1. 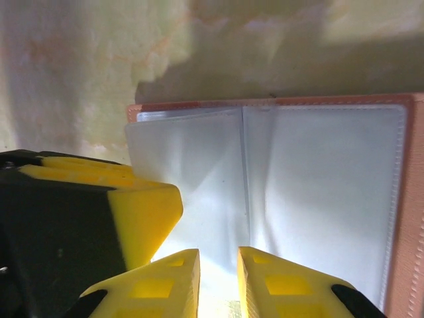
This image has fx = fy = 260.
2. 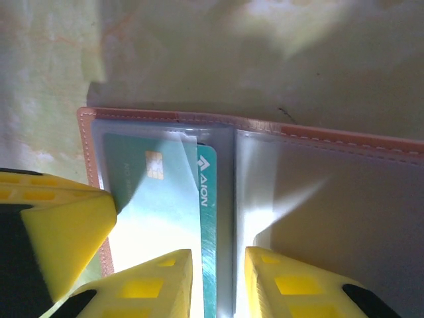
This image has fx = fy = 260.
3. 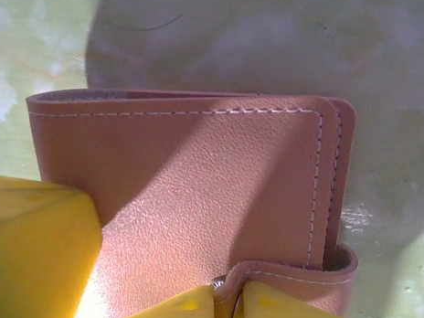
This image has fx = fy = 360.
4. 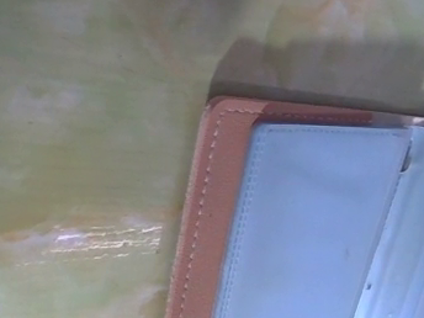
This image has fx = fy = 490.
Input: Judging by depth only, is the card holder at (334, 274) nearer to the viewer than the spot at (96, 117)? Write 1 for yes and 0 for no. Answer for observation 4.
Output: 0
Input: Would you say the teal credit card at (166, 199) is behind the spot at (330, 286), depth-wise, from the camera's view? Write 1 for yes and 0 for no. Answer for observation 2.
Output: 1
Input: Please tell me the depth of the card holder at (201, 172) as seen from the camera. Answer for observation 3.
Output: 8.1 cm
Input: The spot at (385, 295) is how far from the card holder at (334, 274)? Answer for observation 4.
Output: 3.2 cm
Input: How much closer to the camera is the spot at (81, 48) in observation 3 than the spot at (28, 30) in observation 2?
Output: 3.7 cm
